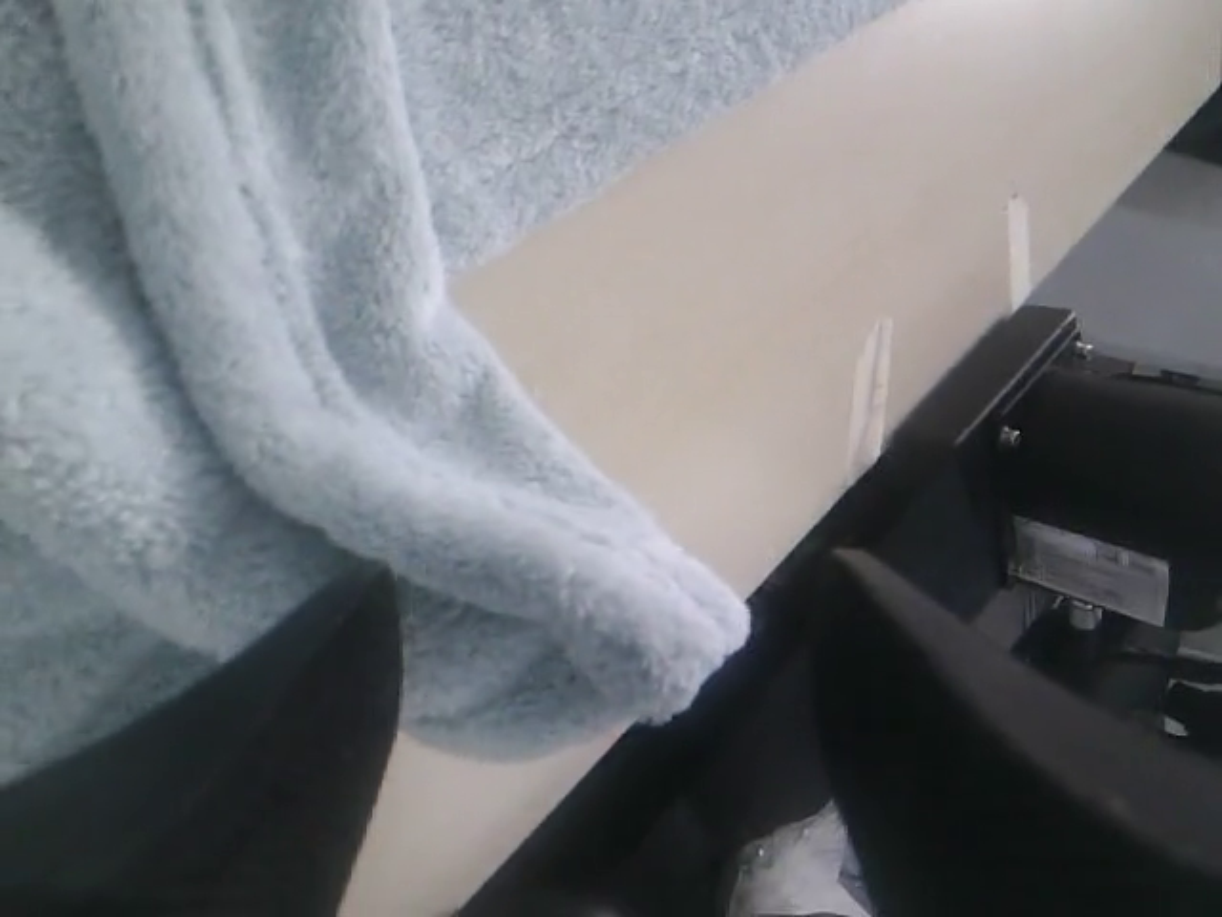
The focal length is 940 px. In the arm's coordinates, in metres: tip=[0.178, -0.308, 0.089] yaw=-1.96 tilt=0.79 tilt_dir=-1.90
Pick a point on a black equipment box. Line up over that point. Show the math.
Black equipment box: at (1125, 469)
Where the gripper would land: (401, 545)
Gap right in the image ≈ 0.297 m
Gap up in the image ≈ -0.062 m (measured in the arm's xy plane; from this camera angle, the point appears above the landing spot)
Image right, in the arm's axes = (cos(yaw), sin(yaw)) = (cos(-1.96), sin(-1.96)) = (-0.379, -0.925)
Image up, in the arm's axes = (-sin(yaw), cos(yaw)) = (0.925, -0.379)
Move = gap right · image right + gap up · image up = 0.297 · (-0.379, -0.925) + (-0.062) · (0.925, -0.379) = (-0.170, -0.251) m
Goal = tip + move = (0.178, -0.308) + (-0.170, -0.251) = (0.008, -0.559) m
Distance to move = √((-0.170)² + (-0.251)²) = 0.303 m
Lined up already (within 0.02 m)? 0.303 ≥ 0.02, so no
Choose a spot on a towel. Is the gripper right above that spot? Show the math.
Towel: at (228, 383)
Where the gripper would land: (401, 545)
Gap right in the image ≈ -0.012 m
Gap up in the image ≈ 0.023 m
Image right, in the arm's axes = (cos(yaw), sin(yaw)) = (cos(-1.96), sin(-1.96)) = (-0.379, -0.925)
Image up, in the arm's axes = (-sin(yaw), cos(yaw)) = (0.925, -0.379)
Move = gap right · image right + gap up · image up = -0.012 · (-0.379, -0.925) + 0.023 · (0.925, -0.379) = (0.026, 0.002) m
Goal = tip + move = (0.178, -0.308) + (0.026, 0.002) = (0.204, -0.306) m
Distance to move = √(0.026² + 0.002²) = 0.026 m
Lined up (within 0.02 m)? 0.026 ≥ 0.02, so no
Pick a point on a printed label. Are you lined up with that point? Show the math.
Printed label: at (1089, 566)
Where the gripper would land: (401, 545)
Gap right in the image ≈ 0.304 m
Gap up in the image ≈ -0.108 m
Image right, in the arm's axes = (cos(yaw), sin(yaw)) = (cos(-1.96), sin(-1.96)) = (-0.379, -0.925)
Image up, in the arm's axes = (-sin(yaw), cos(yaw)) = (0.925, -0.379)
Move = gap right · image right + gap up · image up = 0.304 · (-0.379, -0.925) + (-0.108) · (0.925, -0.379) = (-0.215, -0.240) m
Goal = tip + move = (0.178, -0.308) + (-0.215, -0.240) = (-0.037, -0.548) m
Distance to move = √((-0.215)² + (-0.240)²) = 0.322 m
Lined up (within 0.02 m)? 0.322 ≥ 0.02, so no
